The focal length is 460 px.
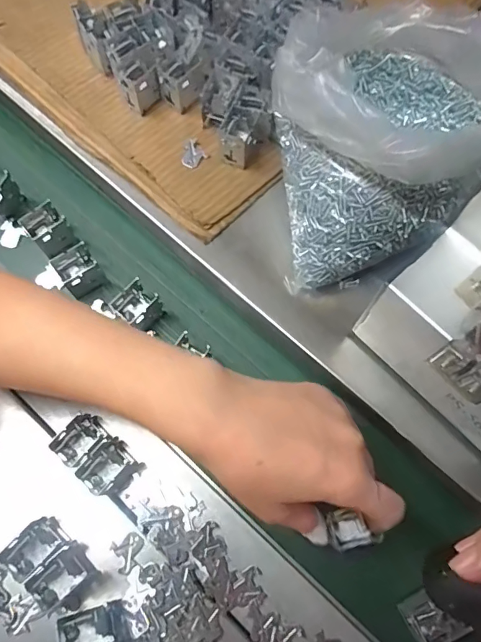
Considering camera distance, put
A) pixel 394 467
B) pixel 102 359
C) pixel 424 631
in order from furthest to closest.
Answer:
pixel 394 467
pixel 424 631
pixel 102 359

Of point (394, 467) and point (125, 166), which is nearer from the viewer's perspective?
point (394, 467)

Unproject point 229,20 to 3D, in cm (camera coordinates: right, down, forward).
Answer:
(-0.8, -24.2, 38.5)

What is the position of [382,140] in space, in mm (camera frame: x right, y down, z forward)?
(79, -100, 259)

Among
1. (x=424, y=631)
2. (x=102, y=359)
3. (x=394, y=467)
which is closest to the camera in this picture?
(x=102, y=359)

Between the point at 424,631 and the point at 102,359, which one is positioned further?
the point at 424,631

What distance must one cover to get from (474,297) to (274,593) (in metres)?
0.219

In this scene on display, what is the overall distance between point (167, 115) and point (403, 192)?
20.4 centimetres

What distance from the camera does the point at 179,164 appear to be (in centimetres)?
36.6

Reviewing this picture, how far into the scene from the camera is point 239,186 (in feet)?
1.188

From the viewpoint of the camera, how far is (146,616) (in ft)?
0.894

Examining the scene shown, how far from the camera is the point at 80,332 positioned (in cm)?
23.7

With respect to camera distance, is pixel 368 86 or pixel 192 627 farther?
pixel 368 86

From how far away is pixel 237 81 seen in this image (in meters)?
0.361

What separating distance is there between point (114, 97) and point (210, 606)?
15.12 inches

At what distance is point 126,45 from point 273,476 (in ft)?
1.121

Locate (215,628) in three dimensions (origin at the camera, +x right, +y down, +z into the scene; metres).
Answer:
(-0.015, 0.188, 0.270)

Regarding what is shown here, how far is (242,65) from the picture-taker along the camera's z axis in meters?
0.368

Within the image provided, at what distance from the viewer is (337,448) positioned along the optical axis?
0.245 m

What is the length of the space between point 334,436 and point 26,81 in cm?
37.5

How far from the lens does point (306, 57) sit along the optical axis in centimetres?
28.5

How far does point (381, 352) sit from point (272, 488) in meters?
0.125

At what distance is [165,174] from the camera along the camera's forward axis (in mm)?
363
